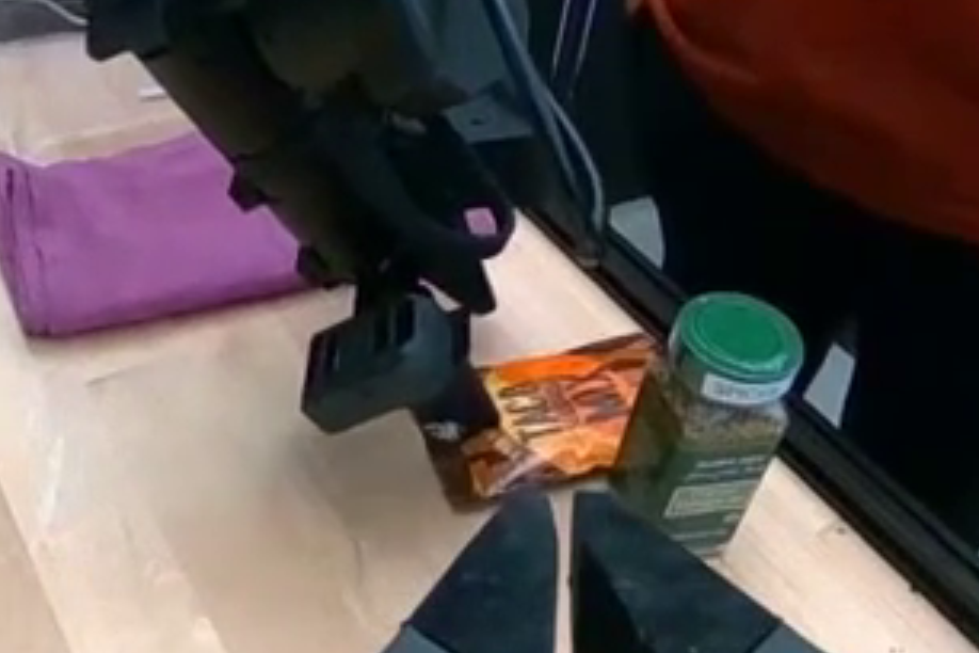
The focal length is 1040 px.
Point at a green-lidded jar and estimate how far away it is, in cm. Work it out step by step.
Pixel: (711, 414)
Endpoints: (643, 384), (775, 450)
Size in pixels = √((775 - 643)² + (450 - 384)²) = 148 px
True size ≈ 5.2 cm
Depth = focal length × true size / size in pixels = 1040 × 5.2 / 148 = 36.5 cm
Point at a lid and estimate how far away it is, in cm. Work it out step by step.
Pixel: (740, 347)
Endpoints: (673, 337), (802, 359)
Size in pixels = √((802 - 673)² + (359 - 337)²) = 131 px
True size ≈ 4.4 cm
Depth = focal length × true size / size in pixels = 1040 × 4.4 / 131 = 34.9 cm
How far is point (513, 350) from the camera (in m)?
0.498
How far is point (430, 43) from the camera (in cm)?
29.6
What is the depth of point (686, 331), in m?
0.359
